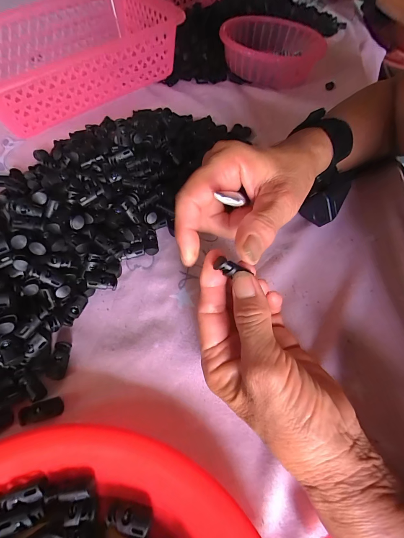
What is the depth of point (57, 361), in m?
0.214
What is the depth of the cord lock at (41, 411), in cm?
20.1
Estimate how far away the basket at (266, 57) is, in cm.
46.3
